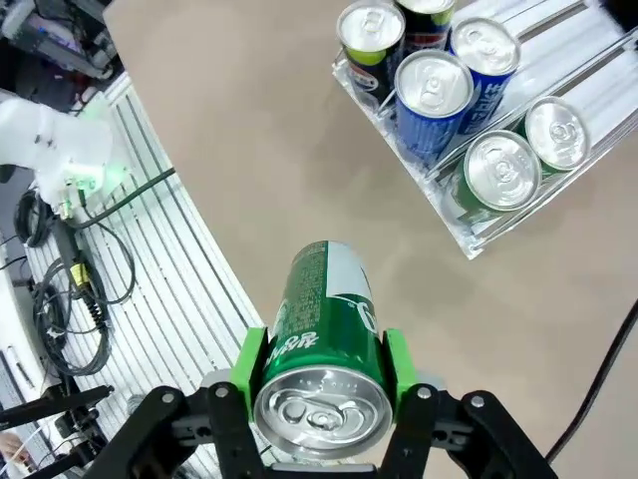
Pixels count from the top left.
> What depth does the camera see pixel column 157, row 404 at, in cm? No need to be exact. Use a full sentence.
The estimated depth of pixel column 157, row 404 from the camera is 9 centimetres.
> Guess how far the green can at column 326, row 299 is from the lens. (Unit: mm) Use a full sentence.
The z-distance from the camera to the green can at column 326, row 299 is 141 millimetres.
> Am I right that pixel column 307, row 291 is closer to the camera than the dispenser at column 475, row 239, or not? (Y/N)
Y
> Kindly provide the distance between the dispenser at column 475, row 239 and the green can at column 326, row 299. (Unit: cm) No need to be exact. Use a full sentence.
The real-world distance between the dispenser at column 475, row 239 and the green can at column 326, row 299 is approximately 24 centimetres.
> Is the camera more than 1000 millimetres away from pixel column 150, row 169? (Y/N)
N
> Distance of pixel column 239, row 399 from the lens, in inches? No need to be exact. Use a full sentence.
Measured from the camera, pixel column 239, row 399 is 4 inches away.
